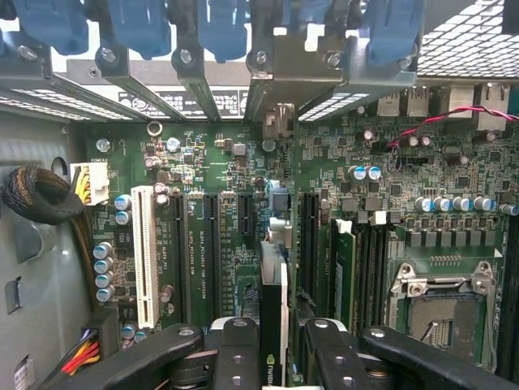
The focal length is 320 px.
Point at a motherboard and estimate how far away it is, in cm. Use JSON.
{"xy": [390, 237], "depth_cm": 21.1}
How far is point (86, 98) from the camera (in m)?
0.116
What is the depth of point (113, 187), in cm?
19.5
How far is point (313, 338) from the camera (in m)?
0.098
